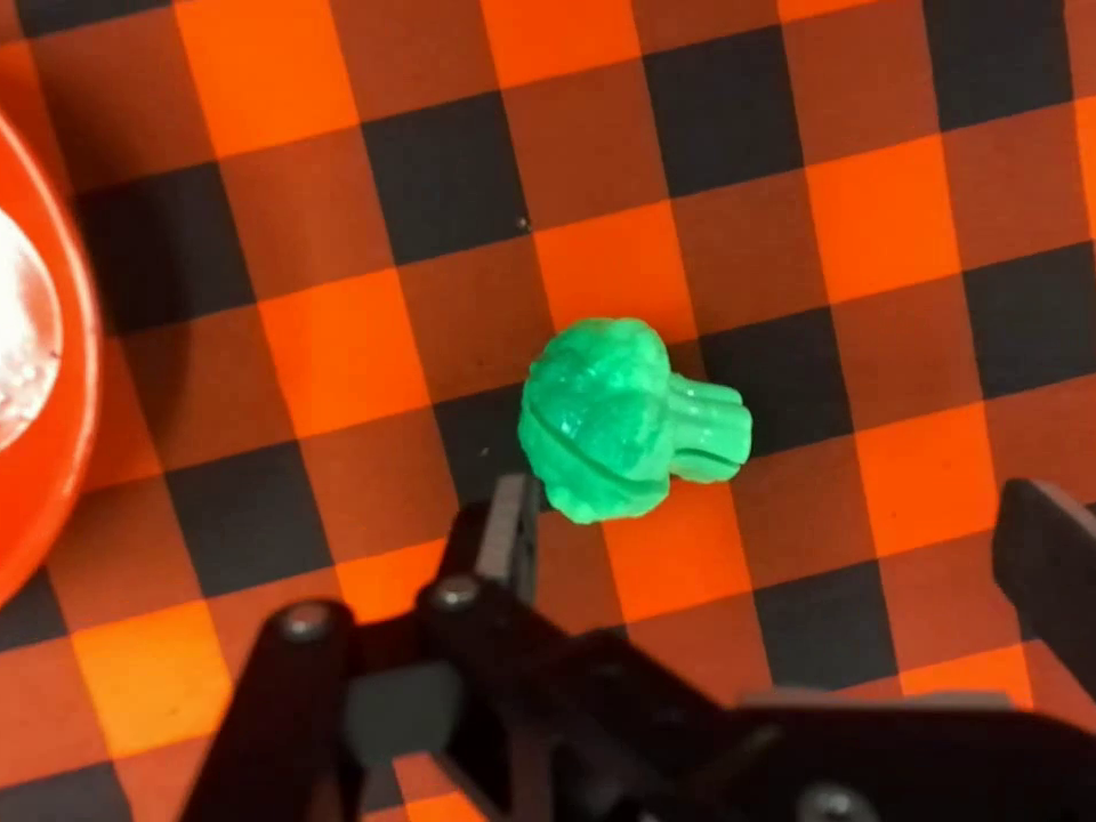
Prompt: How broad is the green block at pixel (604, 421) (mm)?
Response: I'd put it at 50 mm.

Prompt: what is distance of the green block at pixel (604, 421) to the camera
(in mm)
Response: Around 207 mm.

